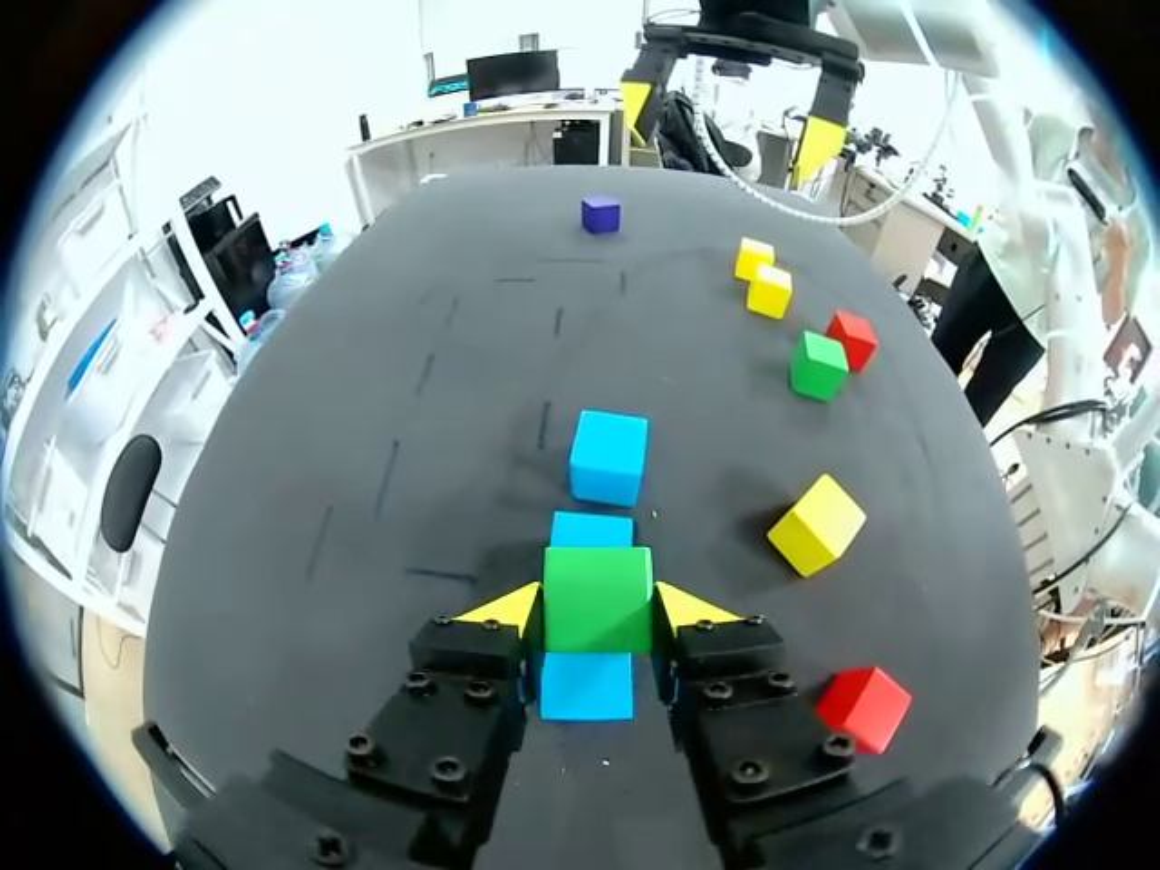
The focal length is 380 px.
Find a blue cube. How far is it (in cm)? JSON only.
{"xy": [609, 444], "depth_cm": 16.3}
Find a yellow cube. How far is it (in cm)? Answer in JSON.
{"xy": [820, 526], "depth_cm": 14.0}
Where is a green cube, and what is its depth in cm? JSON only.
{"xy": [599, 588], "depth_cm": 9.9}
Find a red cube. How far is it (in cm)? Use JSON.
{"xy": [852, 330], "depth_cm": 22.2}
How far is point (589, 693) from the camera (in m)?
0.107
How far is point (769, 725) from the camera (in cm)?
4.9
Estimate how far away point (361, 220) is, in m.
1.963
